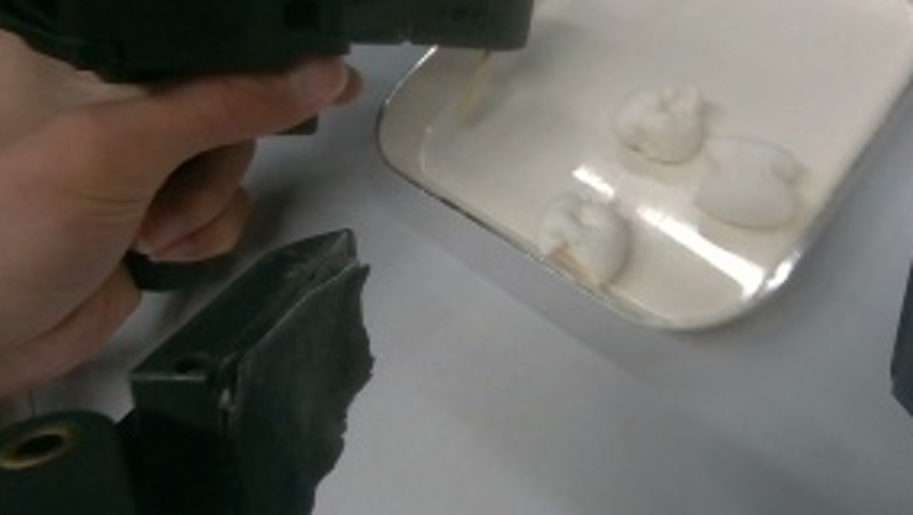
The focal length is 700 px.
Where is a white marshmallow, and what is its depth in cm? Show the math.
Location: (586, 230)
Endpoints: (548, 213), (625, 259)
Apparent size = sqrt((625 - 548)^2 + (259 - 213)^2) = 90 px
Real size ≈ 2.5 cm
Distance = focal length * real size / apparent size = 700 * 2.5 / 90 = 19.4 cm
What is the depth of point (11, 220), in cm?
17.0
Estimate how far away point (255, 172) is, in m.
0.275
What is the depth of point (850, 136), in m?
0.201
